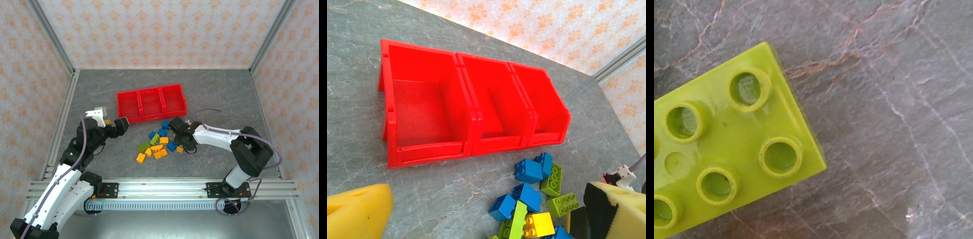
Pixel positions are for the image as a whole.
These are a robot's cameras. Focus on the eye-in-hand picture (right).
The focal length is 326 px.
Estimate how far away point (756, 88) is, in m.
0.071
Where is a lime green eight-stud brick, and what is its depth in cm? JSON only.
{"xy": [691, 149], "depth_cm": 7.5}
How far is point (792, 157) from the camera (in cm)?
7.2
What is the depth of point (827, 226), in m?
0.096
